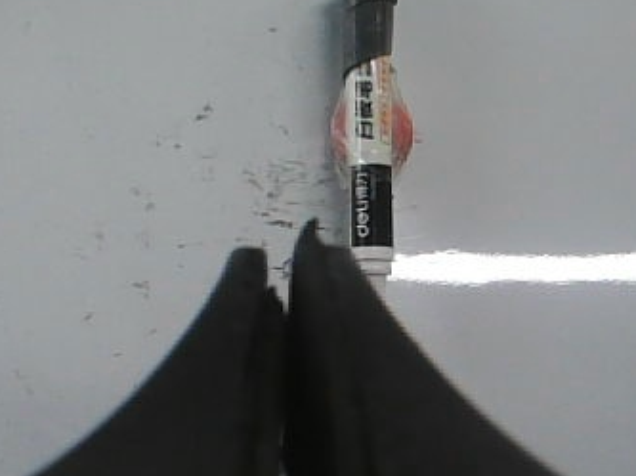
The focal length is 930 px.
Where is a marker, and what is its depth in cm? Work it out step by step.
Pixel: (373, 125)
Edges: (333, 120), (411, 120)
Size in pixels = 411 - 333 = 78 px
Physical size: about 2.8 cm
Depth = focal length * physical size / size in pixels = 930 * 2.8 / 78 = 33.4 cm
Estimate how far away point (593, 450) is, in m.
0.322
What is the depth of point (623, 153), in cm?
34.5
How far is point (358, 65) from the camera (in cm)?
33.0
